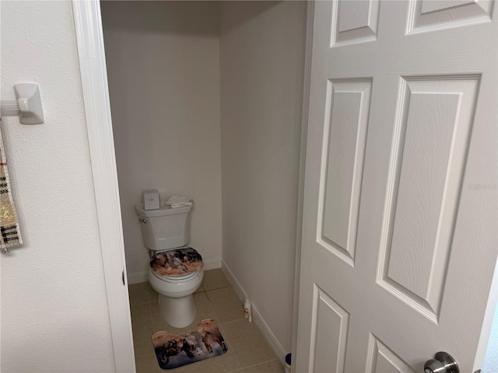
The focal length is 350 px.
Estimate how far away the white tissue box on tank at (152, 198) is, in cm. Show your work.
Opposite edges: (151, 189), (151, 210)
Actual size ~ 15.2 cm
Size in pixels = 210 - 189 = 21 px
Distance from the camera = focal length * actual size / size in pixels = 350 * 15.2 / 21 = 253.3 cm
